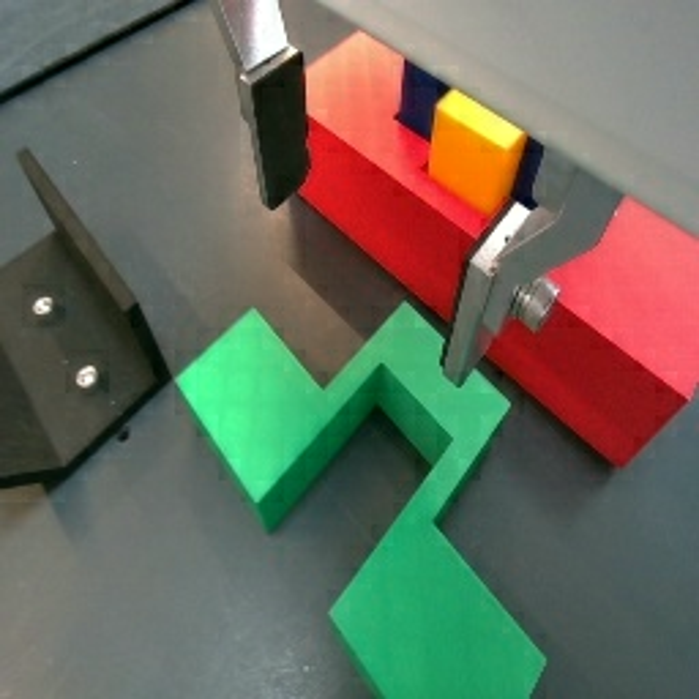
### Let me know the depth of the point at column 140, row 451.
20.8 centimetres

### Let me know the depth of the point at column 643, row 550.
18.6 centimetres

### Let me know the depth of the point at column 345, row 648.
17.0 centimetres

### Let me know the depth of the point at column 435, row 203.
20.5 centimetres

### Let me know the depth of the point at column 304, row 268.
25.9 centimetres

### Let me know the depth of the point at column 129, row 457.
20.7 centimetres

